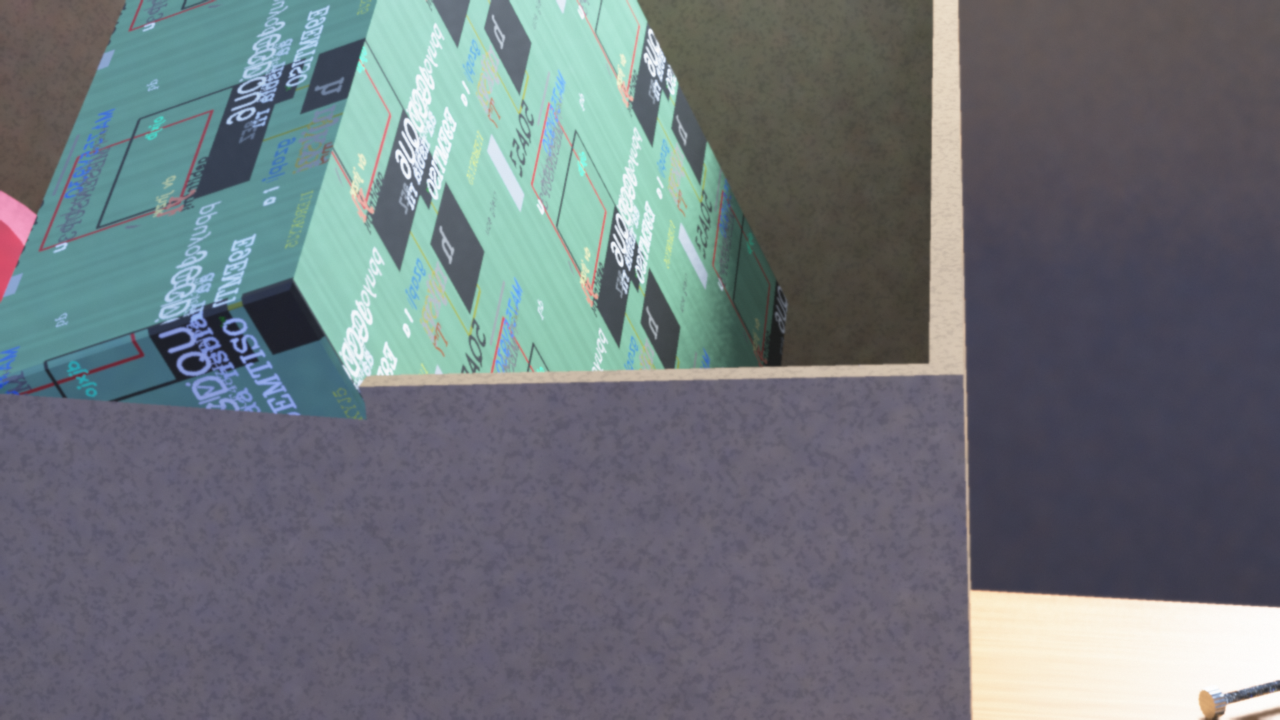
1. I want to know how far the bolt at column 1220, row 700 is from the camera. (in cm) Just the number.
80.2
2. Does point column 886, row 250 fall at a range of less than 40cm from the camera?
No
3. Along the viewing direction, how far away is point column 316, row 698 (cm)? Just the number.
55.2
